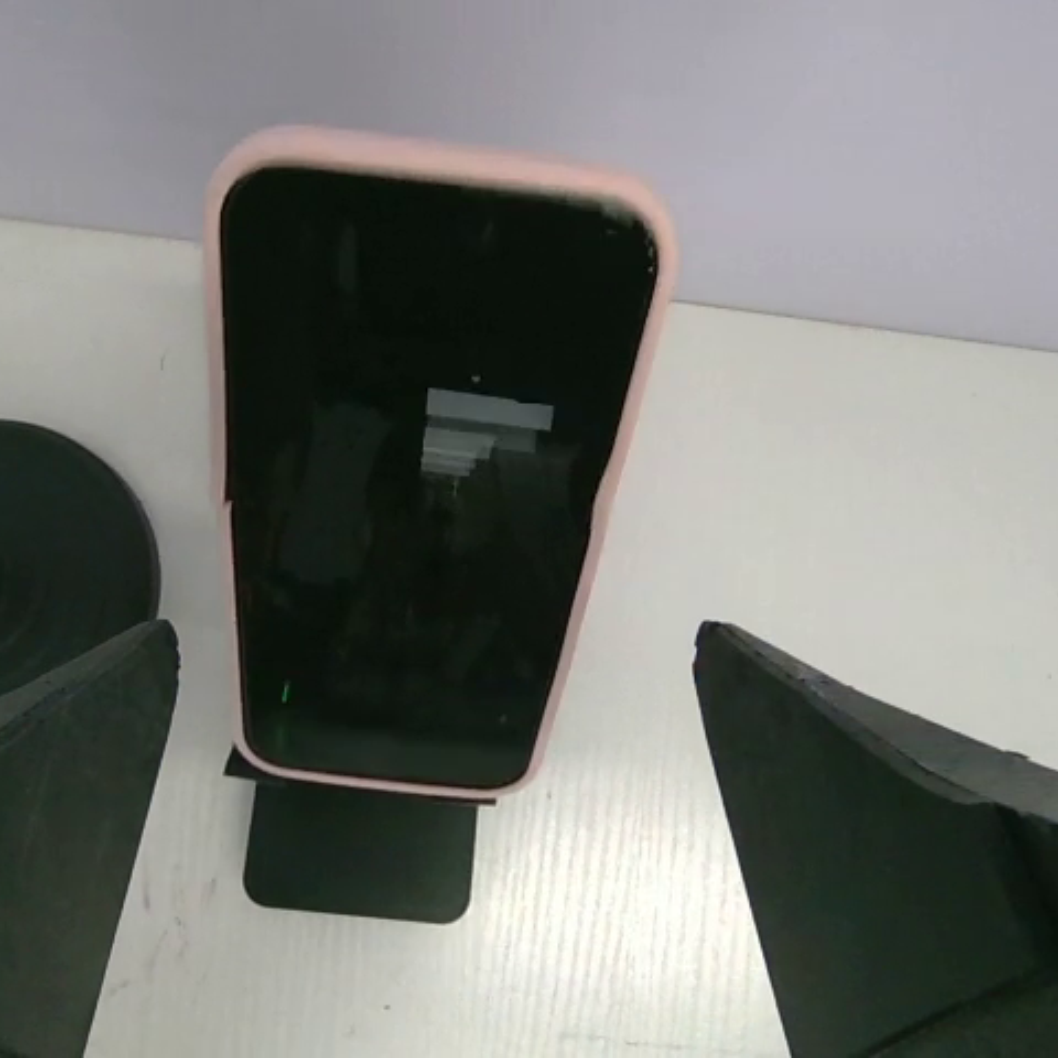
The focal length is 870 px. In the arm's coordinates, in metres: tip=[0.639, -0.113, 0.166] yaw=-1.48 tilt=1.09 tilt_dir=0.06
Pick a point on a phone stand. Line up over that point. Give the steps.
Phone stand: pixel (336, 849)
Going straight down, the gripper lands at: (427, 658)
Error right in the image ≈ -0.025 m
Error up in the image ≈ -0.054 m
Image right, in the arm's axes = (cos(yaw), sin(yaw)) = (cos(-1.48), sin(-1.48)) = (0.091, -0.996)
Image up, in the arm's axes = (-sin(yaw), cos(yaw)) = (0.996, 0.091)
Move = error right × image right + error up × image up = -0.025 × (0.091, -0.996) + (-0.054) × (0.996, 0.091) = (-0.056, 0.020) m
Goal = tip + move = (0.639, -0.113) + (-0.056, 0.020) = (0.583, -0.093) m
Distance to move = √((-0.056)² + 0.020²) = 0.059 m
Lined up to begin with (within 0.02 m)? 0.059 ≥ 0.02, so no
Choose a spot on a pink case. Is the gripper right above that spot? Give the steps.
Pink case: pixel (316, 148)
Going straight down, the gripper lands at: (427, 658)
Error right in the image ≈ -0.020 m
Error up in the image ≈ 0.070 m
Image right, in the arm's axes = (cos(yaw), sin(yaw)) = (cos(-1.48), sin(-1.48)) = (0.091, -0.996)
Image up, in the arm's axes = (-sin(yaw), cos(yaw)) = (0.996, 0.091)
Move = error right × image right + error up × image up = -0.020 × (0.091, -0.996) + 0.070 × (0.996, 0.091) = (0.068, 0.026) m
Goal = tip + move = (0.639, -0.113) + (0.068, 0.026) = (0.707, -0.087) m
Distance to move = √(0.068² + 0.026²) = 0.073 m
Lined up (within 0.02 m)? 0.073 ≥ 0.02, so no
